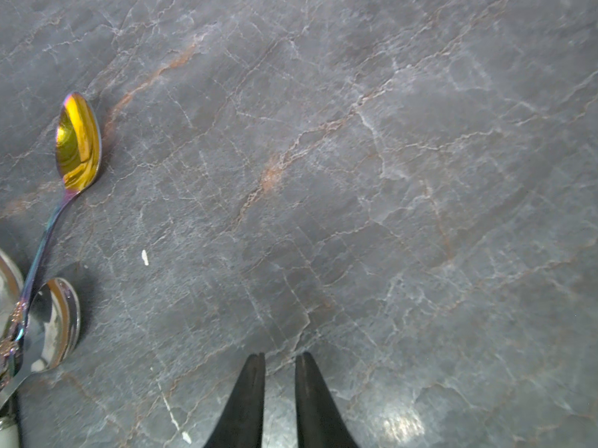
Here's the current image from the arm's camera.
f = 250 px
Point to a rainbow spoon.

(78,143)

